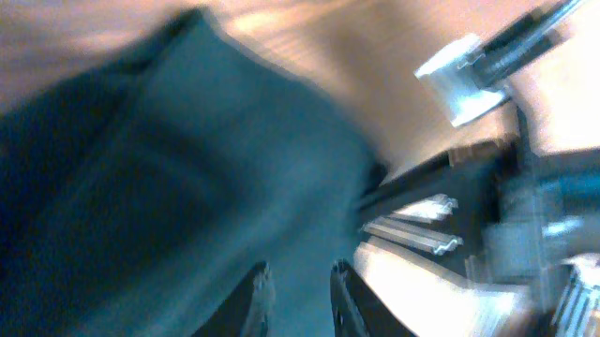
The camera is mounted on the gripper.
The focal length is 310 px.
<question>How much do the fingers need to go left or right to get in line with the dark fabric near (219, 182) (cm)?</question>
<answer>5.1 centimeters to the left.</answer>
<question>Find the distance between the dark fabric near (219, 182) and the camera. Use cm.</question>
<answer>Approximately 19.0 centimeters.</answer>
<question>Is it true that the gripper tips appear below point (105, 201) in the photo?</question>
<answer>Yes.</answer>
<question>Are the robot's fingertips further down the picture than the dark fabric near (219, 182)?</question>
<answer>Yes.</answer>
